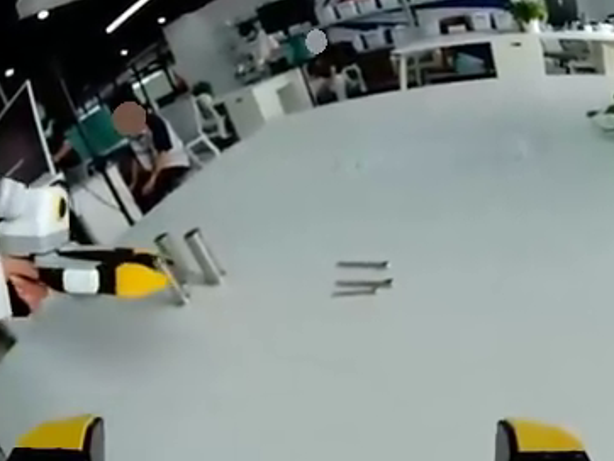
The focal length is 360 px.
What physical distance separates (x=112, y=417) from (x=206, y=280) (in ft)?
0.642

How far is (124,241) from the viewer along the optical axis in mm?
649

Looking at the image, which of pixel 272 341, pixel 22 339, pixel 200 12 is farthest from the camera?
pixel 200 12

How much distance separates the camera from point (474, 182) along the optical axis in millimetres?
407

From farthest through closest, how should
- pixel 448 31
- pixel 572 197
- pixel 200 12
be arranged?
pixel 200 12, pixel 448 31, pixel 572 197

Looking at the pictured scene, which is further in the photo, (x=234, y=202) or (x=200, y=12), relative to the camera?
(x=200, y=12)

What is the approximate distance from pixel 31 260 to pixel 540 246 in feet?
1.529

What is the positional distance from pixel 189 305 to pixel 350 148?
1.403ft

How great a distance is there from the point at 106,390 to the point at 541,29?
3.657 metres

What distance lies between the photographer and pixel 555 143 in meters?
0.432

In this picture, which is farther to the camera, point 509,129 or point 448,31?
point 448,31

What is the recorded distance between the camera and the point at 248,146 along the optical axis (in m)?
0.967

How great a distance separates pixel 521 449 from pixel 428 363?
120 mm

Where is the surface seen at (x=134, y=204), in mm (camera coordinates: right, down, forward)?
(-1122, -192, 2181)

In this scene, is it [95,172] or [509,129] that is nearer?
[509,129]

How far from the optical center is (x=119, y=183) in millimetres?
2075

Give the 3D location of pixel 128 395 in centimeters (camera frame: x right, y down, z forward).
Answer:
(-16.2, 14.8, 27.3)

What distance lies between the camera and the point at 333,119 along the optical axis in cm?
92.2

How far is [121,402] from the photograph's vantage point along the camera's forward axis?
0.879 ft

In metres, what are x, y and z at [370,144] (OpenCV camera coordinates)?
(0.117, -0.157, 0.643)

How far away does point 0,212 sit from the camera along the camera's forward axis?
0.241m

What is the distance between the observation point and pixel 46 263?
0.266 metres

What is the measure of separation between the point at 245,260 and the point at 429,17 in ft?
17.262
